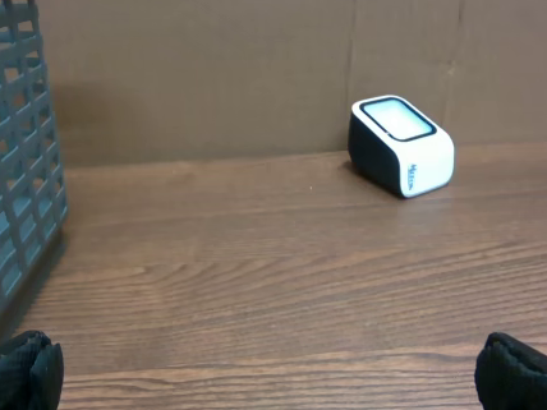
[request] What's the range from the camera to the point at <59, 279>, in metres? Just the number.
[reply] 0.381
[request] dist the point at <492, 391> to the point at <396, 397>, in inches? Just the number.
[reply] 8.1
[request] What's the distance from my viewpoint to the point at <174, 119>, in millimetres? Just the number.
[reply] 602
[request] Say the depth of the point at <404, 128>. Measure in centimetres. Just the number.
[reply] 50.8
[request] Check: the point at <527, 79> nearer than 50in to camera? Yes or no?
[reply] yes
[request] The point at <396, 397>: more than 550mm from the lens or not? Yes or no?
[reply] no
